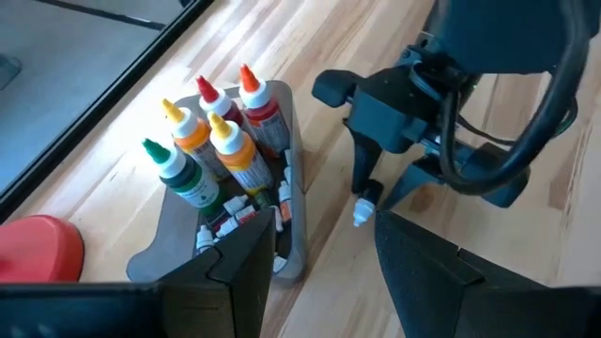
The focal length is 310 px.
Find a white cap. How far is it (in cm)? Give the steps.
Position in the image: (363, 206)
Endpoints: (354, 224), (368, 201)
Apparent size = sqrt((368 - 354)^2 + (224 - 201)^2) = 27 px
Real size: about 2.7 cm
Depth = focal length * real size / apparent size = 310 * 2.7 / 27 = 31.0 cm
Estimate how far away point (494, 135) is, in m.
0.314
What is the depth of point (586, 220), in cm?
25.7
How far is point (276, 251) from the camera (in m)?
0.297
